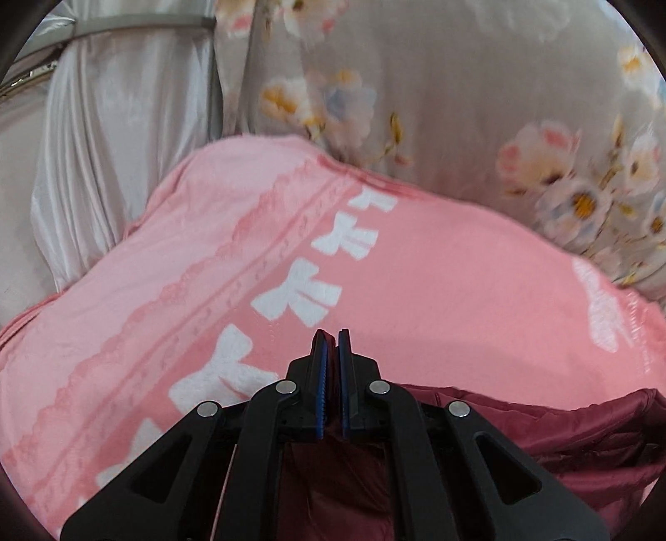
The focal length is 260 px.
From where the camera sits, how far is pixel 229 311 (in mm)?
299

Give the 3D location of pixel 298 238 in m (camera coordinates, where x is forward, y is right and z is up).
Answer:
(0.422, -0.058, 0.053)

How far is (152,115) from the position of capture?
345 millimetres

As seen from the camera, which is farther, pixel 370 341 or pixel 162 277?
pixel 162 277

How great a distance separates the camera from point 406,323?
0.317 m

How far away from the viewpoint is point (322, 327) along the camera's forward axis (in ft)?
0.984

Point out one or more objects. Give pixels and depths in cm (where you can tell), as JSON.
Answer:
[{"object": "maroon garment", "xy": [582, 428]}, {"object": "pink blanket", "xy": [416, 258], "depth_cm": 40.9}]

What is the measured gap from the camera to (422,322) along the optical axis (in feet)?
1.048

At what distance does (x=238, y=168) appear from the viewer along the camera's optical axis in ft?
1.524

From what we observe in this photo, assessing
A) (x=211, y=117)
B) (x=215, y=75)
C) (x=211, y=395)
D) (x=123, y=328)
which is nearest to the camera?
(x=211, y=395)

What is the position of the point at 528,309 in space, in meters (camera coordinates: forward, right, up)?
(0.335, 0.325, -0.065)

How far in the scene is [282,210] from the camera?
0.436 metres

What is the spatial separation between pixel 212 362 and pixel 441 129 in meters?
0.536

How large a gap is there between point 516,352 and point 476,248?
212 millimetres

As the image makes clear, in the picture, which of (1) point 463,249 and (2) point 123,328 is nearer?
(2) point 123,328

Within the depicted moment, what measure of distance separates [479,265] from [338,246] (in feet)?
0.819

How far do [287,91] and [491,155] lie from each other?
0.460 meters

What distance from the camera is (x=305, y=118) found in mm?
520
